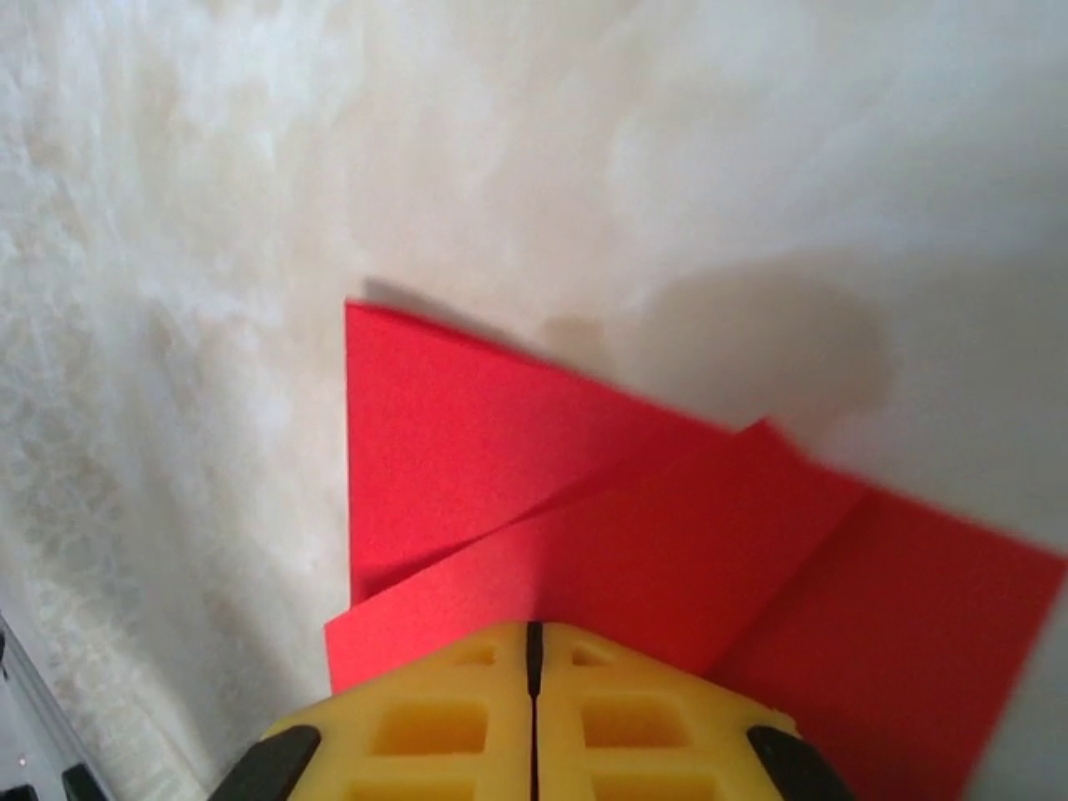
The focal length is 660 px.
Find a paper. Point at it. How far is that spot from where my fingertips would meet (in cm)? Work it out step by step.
Where the fingertips would meet: pixel (538, 655), depth: about 9.3 cm
Paper: pixel (524, 491), depth: about 8.8 cm
Ahead = object depth - fingertip depth = 8.8 - 9.3 = -0.5 cm
Right of the fingertips: about -0.2 cm
Down from the fingertips: about -2.4 cm
Total distance = sqrt(ahead^2 + right^2 + down^2) = sqrt((-0.5)^2 + (-0.2)^2 + (-2.4)^2) = 2.5 cm
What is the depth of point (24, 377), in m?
0.276
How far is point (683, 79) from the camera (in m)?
0.065
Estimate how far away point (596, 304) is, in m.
0.078
